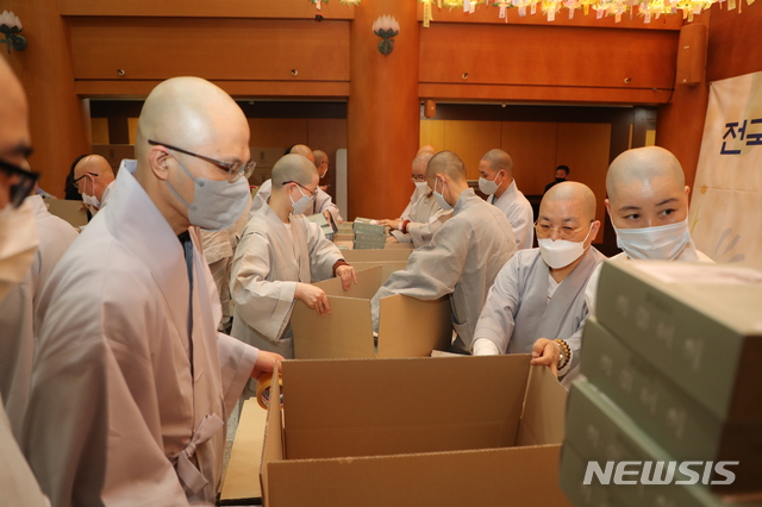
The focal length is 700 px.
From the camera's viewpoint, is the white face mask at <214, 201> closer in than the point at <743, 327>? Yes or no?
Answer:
No
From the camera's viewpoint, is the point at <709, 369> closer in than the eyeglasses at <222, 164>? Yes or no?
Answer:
Yes
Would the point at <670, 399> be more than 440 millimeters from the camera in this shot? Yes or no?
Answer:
Yes
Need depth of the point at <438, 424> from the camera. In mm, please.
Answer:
1121 millimeters
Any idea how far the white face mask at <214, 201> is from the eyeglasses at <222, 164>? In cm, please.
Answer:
6.1 centimeters
